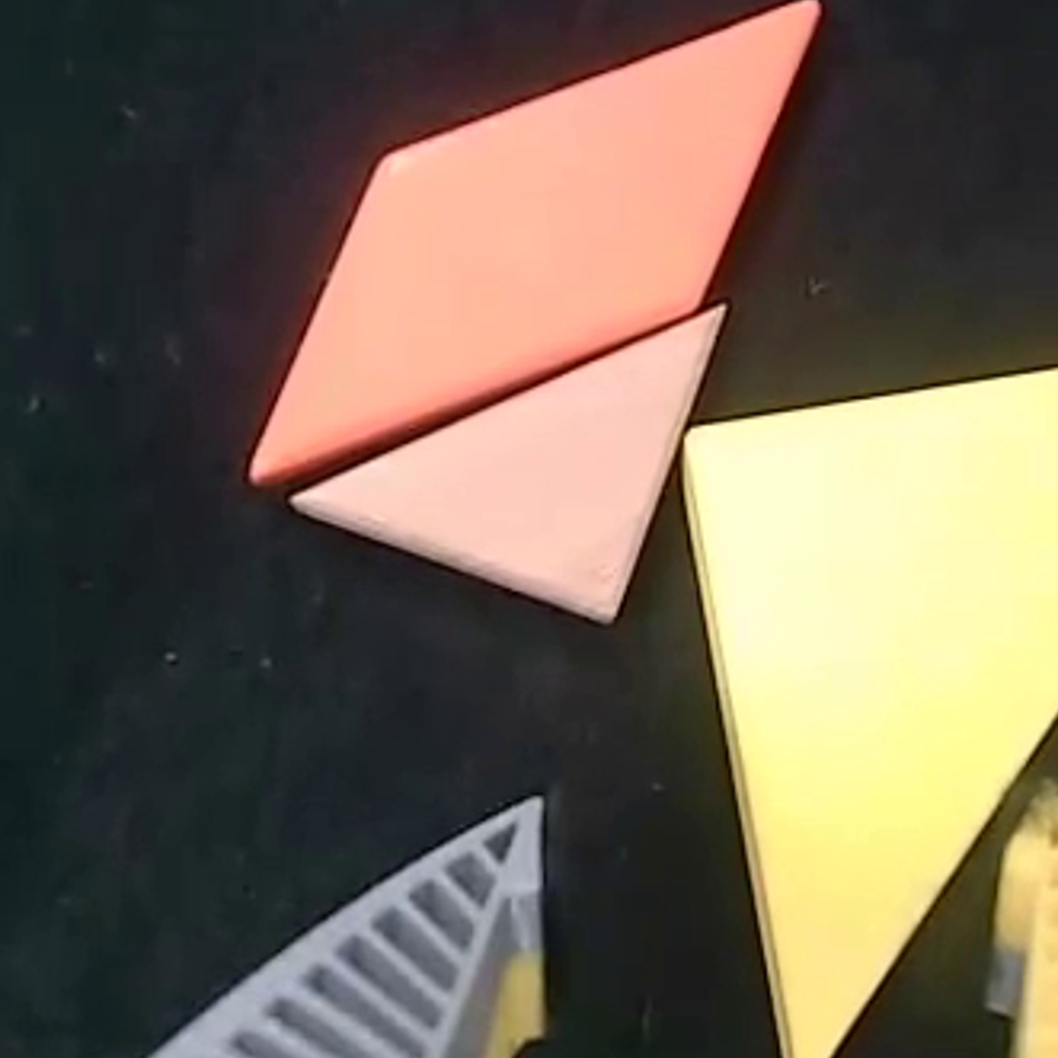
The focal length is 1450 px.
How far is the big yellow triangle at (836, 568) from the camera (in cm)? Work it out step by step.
Real span ≈ 4.5 cm
Edges: (686, 468), (1056, 714)
Span in pixels = sqrt((1056 - 686)^2 + (714 - 468)^2) = 444 px
Distance = focal length * real span / span in pixels = 1450 * 4.5 / 444 = 14.7 cm
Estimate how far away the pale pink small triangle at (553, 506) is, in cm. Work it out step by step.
Real span ≈ 2.4 cm
Edges: (505, 399), (604, 621)
Span in pixels = sqrt((604 - 505)^2 + (621 - 399)^2) = 243 px
Distance = focal length * real span / span in pixels = 1450 * 2.4 / 243 = 14.3 cm
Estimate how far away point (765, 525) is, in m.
0.147
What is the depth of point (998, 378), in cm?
14.9
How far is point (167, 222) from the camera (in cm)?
14.9
